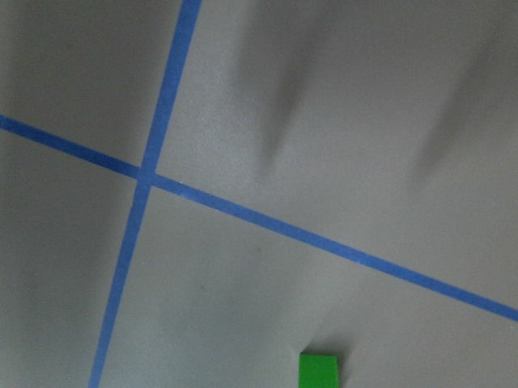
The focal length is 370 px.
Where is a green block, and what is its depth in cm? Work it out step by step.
Position in the image: (317, 369)
Opposite edges: (299, 371), (337, 371)
Apparent span = 337 − 299 = 38 px
True span ≈ 3.4 cm
Distance = focal length × true span / apparent span = 370 × 3.4 / 38 = 33.1 cm
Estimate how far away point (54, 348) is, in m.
0.36
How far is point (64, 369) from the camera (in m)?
0.37
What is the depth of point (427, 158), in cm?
25.1
